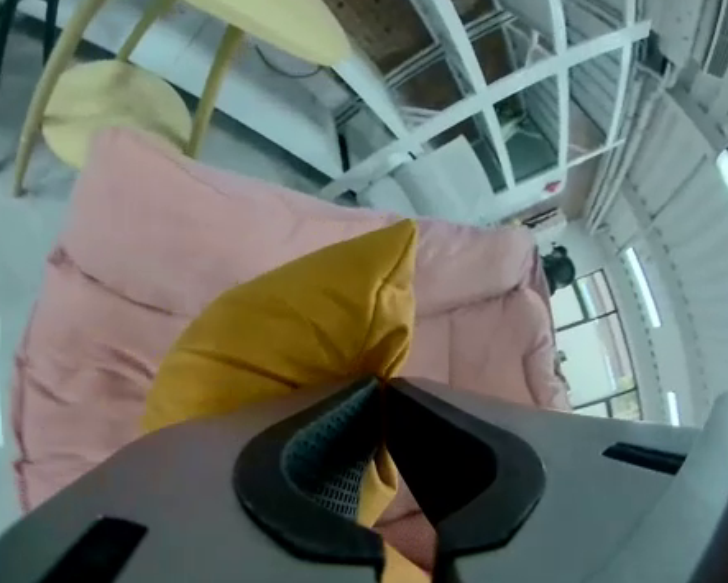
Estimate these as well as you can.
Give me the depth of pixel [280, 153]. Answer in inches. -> 44.4 inches.
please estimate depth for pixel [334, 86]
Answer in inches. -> 47.1 inches.
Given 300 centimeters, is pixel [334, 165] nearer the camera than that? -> Yes.
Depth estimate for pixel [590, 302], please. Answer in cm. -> 392.0 centimeters.
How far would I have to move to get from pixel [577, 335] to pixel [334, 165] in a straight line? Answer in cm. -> 548.4 centimeters.
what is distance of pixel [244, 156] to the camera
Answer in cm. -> 95.2 centimeters.
